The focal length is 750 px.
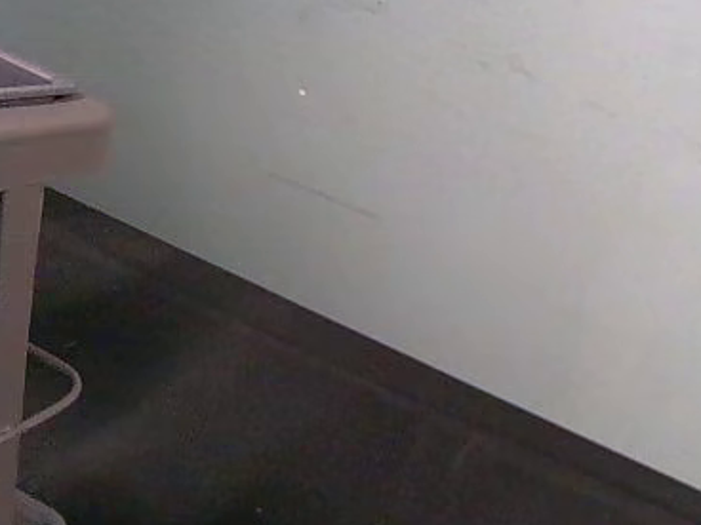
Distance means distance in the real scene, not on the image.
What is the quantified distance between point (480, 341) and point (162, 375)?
0.437 metres

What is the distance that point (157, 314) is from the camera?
1.361 ft

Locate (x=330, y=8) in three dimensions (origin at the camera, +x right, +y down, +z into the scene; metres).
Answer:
(-0.017, -0.232, 0.700)

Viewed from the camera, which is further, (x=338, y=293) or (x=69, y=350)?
(x=338, y=293)

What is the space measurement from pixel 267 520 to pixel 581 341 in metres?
0.475

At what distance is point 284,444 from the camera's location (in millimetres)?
349

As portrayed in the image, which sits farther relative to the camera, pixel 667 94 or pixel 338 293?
pixel 338 293

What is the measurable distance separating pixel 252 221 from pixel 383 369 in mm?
419

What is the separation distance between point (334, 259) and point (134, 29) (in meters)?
0.307

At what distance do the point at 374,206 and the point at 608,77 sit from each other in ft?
0.824

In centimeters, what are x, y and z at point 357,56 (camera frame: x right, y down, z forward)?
(0.8, -19.1, 70.5)

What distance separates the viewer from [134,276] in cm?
44.3

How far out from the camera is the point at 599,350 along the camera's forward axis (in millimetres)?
701

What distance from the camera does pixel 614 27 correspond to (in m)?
0.609

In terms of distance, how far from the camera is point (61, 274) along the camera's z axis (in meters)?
0.429

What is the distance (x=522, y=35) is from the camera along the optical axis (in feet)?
2.104

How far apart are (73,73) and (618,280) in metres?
0.602

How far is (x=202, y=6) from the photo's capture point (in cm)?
74.9

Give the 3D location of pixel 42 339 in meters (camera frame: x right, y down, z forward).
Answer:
(-0.149, 0.038, 0.377)

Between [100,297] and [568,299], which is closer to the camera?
[100,297]

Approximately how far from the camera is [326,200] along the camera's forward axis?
2.507 feet

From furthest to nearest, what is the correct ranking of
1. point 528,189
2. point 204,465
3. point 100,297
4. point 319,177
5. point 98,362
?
point 319,177 → point 528,189 → point 100,297 → point 98,362 → point 204,465

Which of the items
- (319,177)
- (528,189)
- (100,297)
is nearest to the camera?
(100,297)
